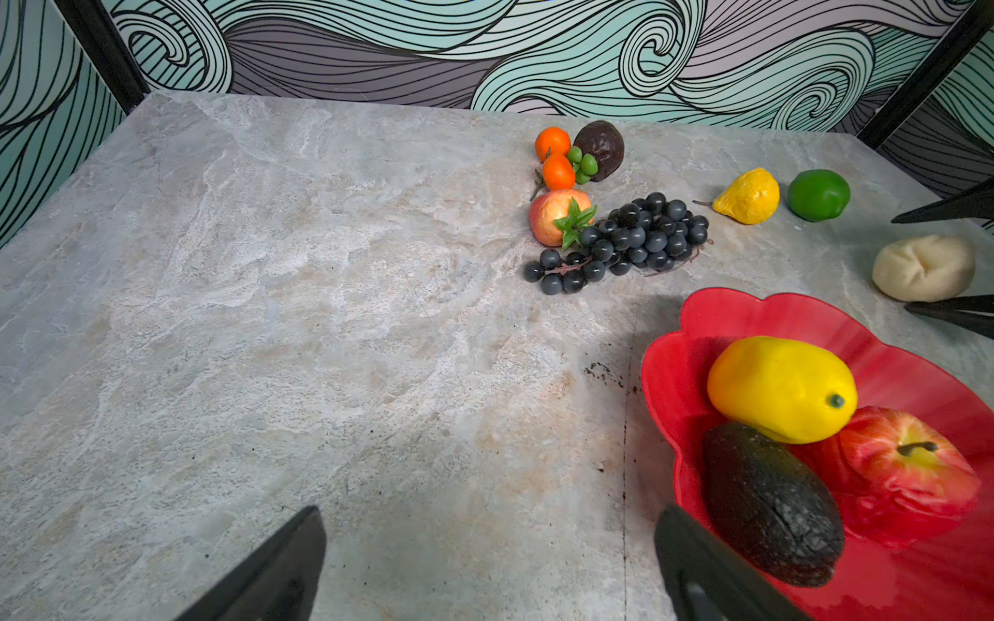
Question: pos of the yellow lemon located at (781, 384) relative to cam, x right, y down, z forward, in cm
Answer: (17.5, 3.6, 20.8)

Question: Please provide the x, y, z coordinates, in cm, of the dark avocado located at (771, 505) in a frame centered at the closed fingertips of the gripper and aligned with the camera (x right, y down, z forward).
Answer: (14.8, 4.0, 8.8)

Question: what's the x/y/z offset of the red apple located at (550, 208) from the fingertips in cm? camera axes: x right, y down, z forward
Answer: (5.7, -14.7, 22.8)

